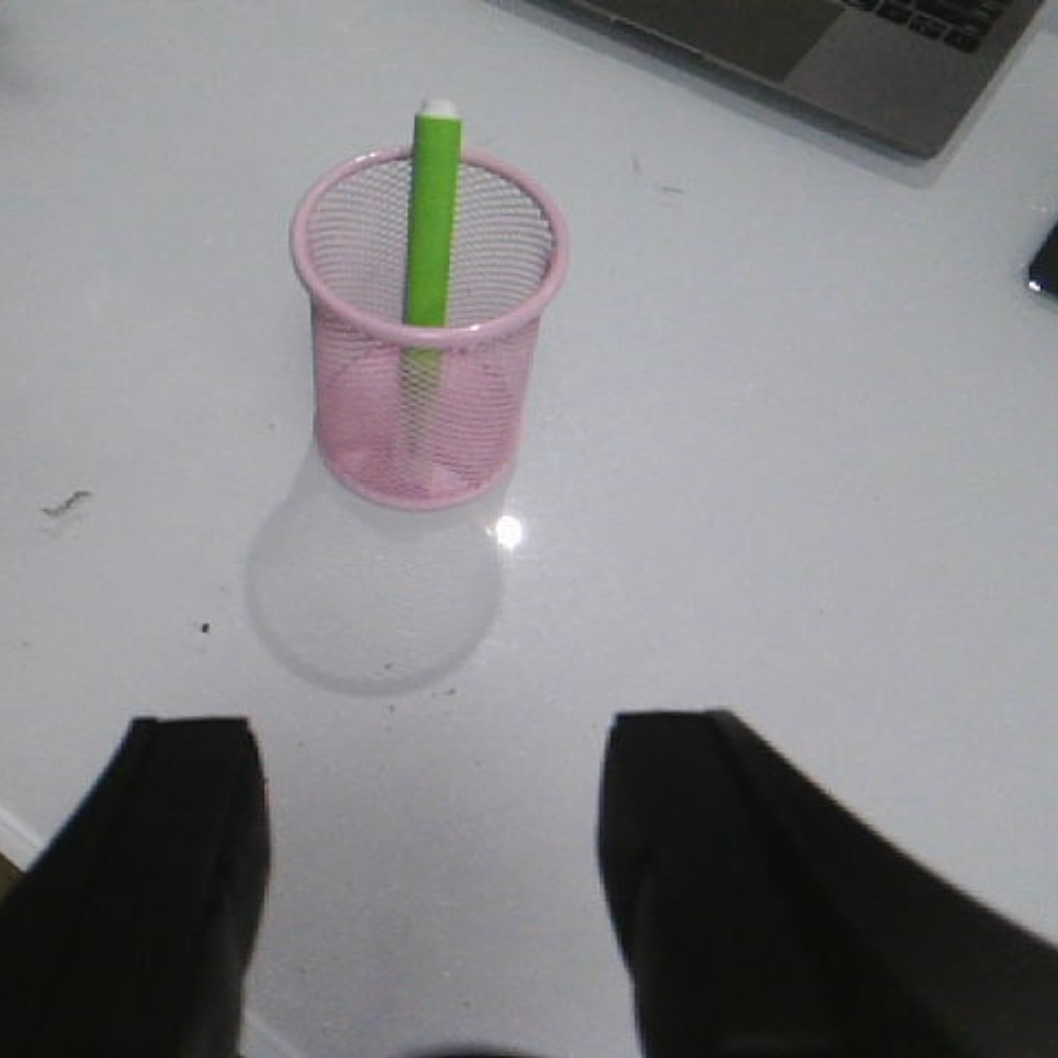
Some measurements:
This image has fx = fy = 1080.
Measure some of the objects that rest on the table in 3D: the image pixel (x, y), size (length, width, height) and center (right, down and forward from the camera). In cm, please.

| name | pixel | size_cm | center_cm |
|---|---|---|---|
| pink mesh pen holder | [408, 417] | [8.5, 8.4, 10.1] | [-3.8, -6.6, 38.4] |

